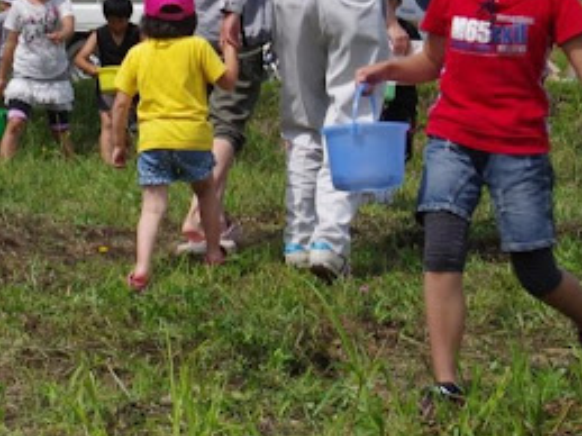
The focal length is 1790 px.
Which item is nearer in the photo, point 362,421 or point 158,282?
point 362,421

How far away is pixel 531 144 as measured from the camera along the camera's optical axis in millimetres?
4874

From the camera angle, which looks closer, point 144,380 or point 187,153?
point 144,380

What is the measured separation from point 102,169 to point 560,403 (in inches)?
286

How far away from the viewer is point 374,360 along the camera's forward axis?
5.34 meters

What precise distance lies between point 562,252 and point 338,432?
3409 millimetres

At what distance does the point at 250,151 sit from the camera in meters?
13.2

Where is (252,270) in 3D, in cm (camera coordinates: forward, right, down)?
(719, -15, 21)

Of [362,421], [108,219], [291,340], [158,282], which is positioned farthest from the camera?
[108,219]

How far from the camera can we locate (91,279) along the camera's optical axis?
274 inches

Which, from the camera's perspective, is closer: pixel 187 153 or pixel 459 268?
pixel 459 268

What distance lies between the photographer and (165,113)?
23.6 feet

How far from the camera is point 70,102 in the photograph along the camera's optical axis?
13.1m

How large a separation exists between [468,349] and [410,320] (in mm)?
428

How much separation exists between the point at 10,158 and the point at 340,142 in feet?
22.5

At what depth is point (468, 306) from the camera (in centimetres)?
637

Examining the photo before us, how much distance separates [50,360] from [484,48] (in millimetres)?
1722

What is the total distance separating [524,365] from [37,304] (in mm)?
2324

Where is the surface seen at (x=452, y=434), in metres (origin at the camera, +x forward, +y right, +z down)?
(4.37, 0.39, 0.53)

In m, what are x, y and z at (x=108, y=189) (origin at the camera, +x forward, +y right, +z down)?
(10.15, -1.03, -0.16)

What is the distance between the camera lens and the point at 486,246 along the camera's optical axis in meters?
7.90

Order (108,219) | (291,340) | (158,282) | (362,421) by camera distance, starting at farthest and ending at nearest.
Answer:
(108,219)
(158,282)
(291,340)
(362,421)

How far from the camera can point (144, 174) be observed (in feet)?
23.7
